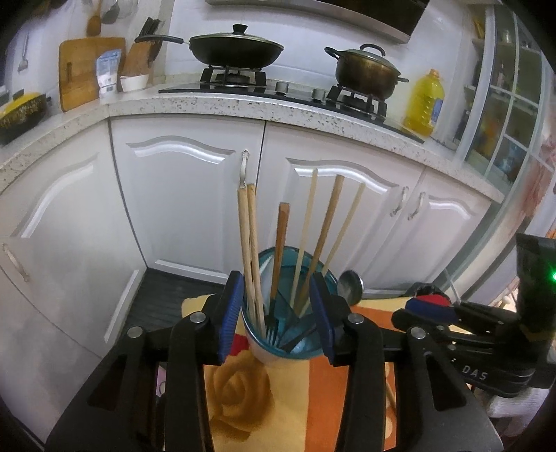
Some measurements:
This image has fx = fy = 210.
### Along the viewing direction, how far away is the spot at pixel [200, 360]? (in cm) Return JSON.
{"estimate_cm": 6.1}

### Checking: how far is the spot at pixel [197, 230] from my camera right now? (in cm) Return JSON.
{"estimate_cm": 66.7}

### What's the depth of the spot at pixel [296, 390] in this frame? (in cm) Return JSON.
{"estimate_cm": 23.8}

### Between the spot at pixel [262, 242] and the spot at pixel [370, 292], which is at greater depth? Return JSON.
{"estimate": "spot at pixel [370, 292]"}

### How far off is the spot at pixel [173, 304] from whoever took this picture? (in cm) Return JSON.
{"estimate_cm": 78.0}

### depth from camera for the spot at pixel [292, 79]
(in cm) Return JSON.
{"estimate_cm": 81.3}

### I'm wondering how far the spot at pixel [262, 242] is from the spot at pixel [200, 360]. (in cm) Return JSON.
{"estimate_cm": 62.7}

